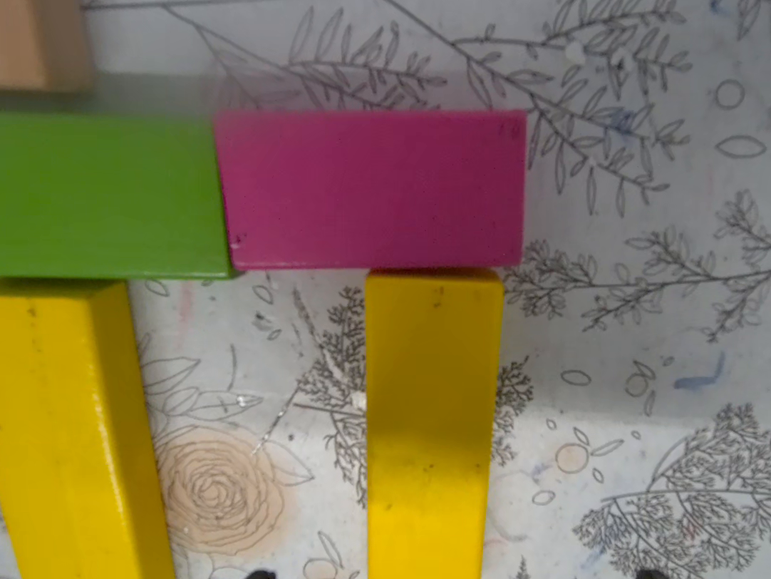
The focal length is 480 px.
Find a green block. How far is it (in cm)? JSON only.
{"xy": [36, 194], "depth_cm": 9.3}
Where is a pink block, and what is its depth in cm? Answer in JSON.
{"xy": [345, 188], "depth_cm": 9.6}
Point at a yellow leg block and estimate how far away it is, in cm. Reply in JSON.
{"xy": [41, 334], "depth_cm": 10.3}
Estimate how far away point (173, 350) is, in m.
0.120
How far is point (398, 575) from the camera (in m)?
0.123
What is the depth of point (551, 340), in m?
0.123
